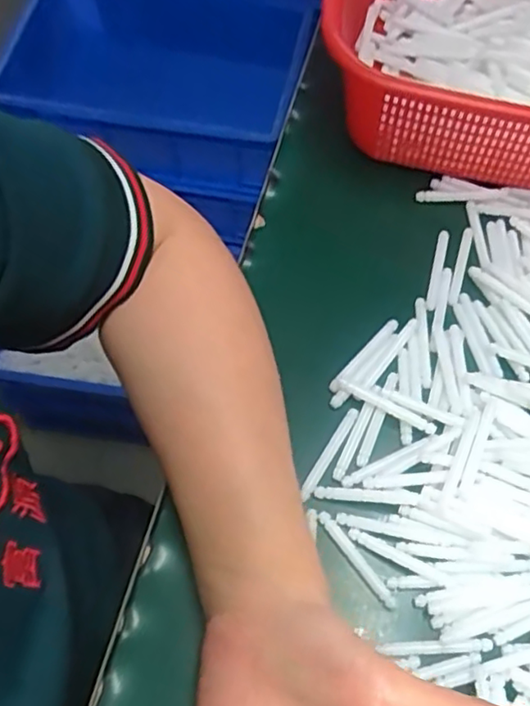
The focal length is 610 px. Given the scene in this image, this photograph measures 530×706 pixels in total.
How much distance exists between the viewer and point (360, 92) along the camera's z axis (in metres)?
0.38

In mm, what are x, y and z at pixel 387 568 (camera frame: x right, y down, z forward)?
(61, 109, 289)

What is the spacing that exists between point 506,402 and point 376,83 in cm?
19.2

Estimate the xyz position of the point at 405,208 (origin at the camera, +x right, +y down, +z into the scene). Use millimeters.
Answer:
(93, -91, 408)

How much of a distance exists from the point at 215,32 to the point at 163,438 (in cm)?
98.7

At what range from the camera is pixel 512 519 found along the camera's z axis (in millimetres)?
286

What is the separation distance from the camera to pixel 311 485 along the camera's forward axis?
12.26 inches

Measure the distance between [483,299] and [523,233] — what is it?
5.9cm

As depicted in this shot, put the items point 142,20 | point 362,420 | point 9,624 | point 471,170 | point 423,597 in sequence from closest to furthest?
1. point 9,624
2. point 423,597
3. point 362,420
4. point 471,170
5. point 142,20

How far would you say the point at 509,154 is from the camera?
15.15 inches

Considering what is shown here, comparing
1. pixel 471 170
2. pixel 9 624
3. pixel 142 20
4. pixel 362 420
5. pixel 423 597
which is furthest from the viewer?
pixel 142 20

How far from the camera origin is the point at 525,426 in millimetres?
315

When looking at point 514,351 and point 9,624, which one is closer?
point 9,624

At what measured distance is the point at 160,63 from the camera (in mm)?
1154

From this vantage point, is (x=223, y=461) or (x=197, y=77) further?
(x=197, y=77)

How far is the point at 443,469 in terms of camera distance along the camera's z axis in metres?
0.31

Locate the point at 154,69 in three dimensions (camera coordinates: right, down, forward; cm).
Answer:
(-16.8, -45.8, 116.2)

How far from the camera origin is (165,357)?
29.3 cm

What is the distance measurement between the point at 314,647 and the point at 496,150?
31.6 cm

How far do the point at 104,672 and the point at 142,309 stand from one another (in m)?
0.17

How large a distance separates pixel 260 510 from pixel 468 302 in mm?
193

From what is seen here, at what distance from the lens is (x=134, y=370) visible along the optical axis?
0.31 metres
